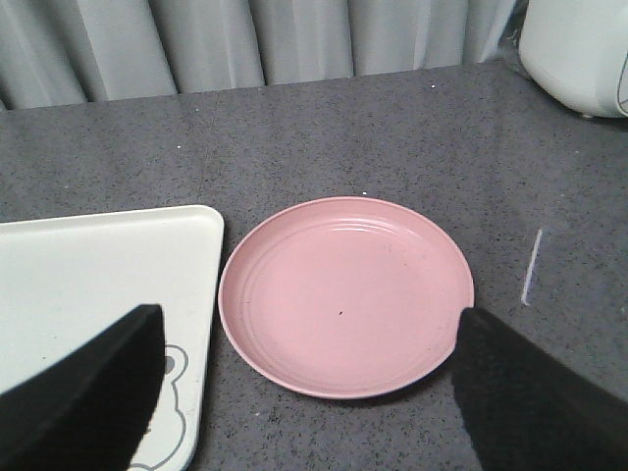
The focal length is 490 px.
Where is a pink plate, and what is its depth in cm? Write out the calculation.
Position in the image: (343, 295)
Edges: (218, 297), (474, 297)
Apparent size = 474 - 218 = 256 px
Real size: about 19.7 cm
Distance from the camera = focal length * real size / apparent size = 490 * 19.7 / 256 = 37.7 cm
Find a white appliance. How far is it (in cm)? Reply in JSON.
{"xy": [574, 50], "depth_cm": 53.2}
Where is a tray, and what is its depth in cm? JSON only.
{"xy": [99, 266], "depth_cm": 45.3}
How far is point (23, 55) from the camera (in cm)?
67.5
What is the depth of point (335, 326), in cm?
38.2
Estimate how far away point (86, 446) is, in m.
0.082
